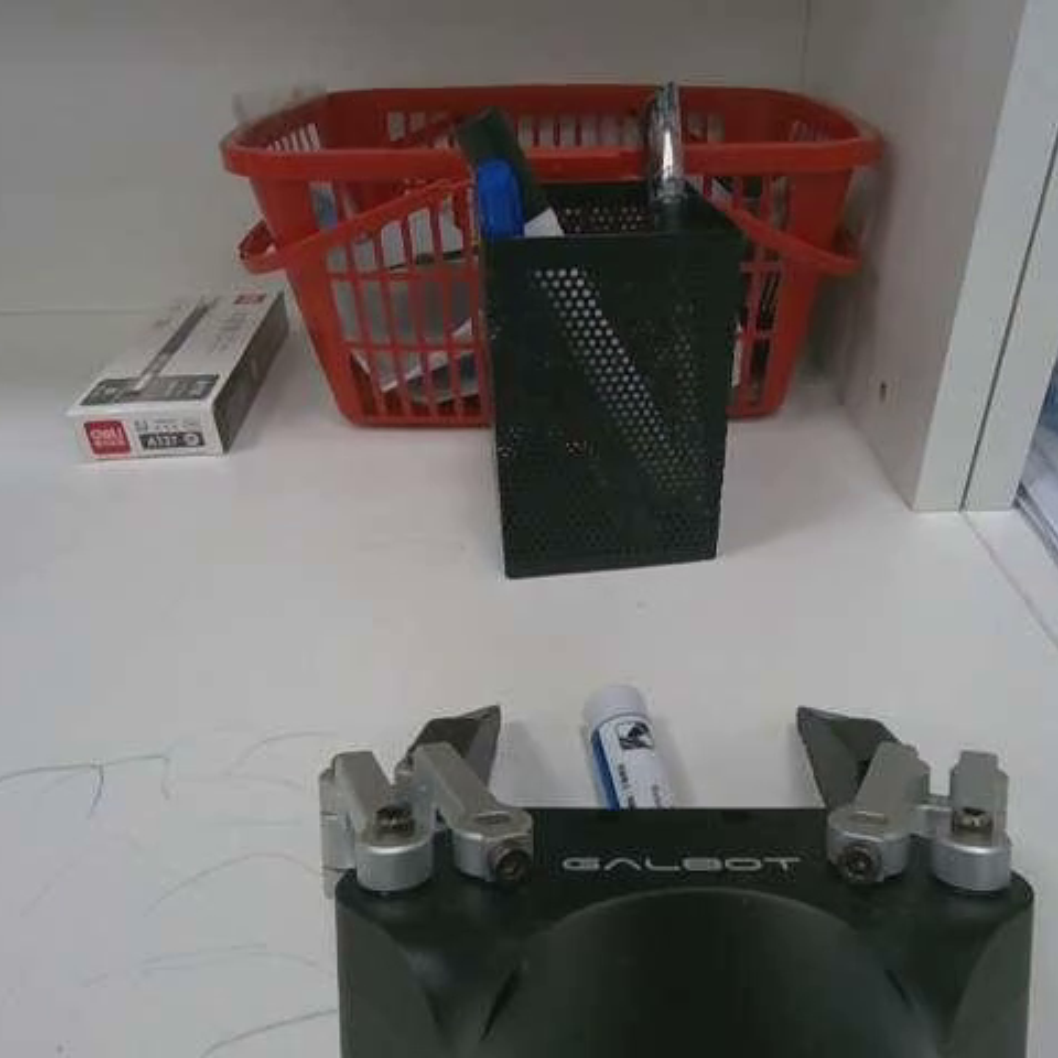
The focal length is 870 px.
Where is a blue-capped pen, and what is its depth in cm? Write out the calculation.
Pixel: (499, 201)
Edge pixels: (494, 158), (504, 237)
Apparent span = sqrt((504 - 494)**2 + (237 - 158)**2) = 80 px
True span ~ 1.9 cm
Depth = focal length * true span / apparent span = 870 * 1.9 / 80 = 20.7 cm
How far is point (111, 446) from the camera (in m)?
0.345
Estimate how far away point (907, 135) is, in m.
0.310
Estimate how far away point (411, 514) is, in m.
0.315
